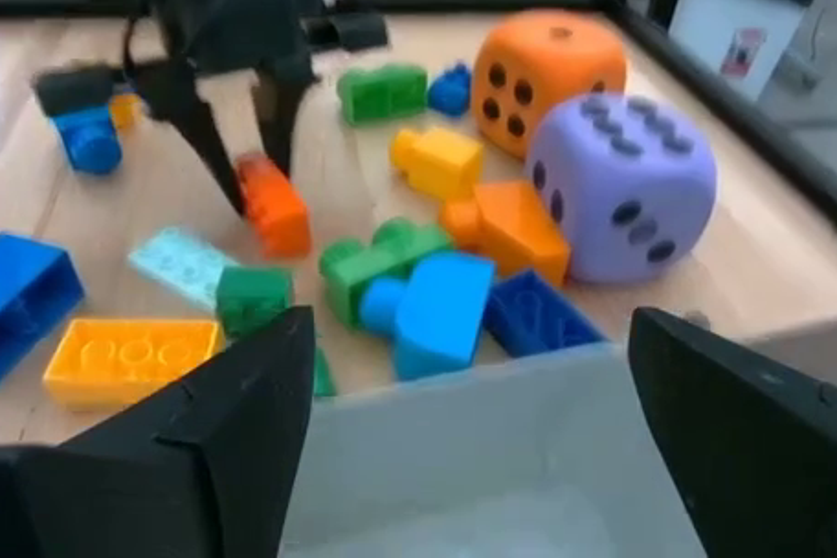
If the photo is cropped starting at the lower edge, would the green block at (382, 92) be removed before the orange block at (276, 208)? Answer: No
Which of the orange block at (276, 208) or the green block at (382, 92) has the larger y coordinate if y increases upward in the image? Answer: The green block
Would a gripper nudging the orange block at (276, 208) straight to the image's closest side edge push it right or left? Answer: Left
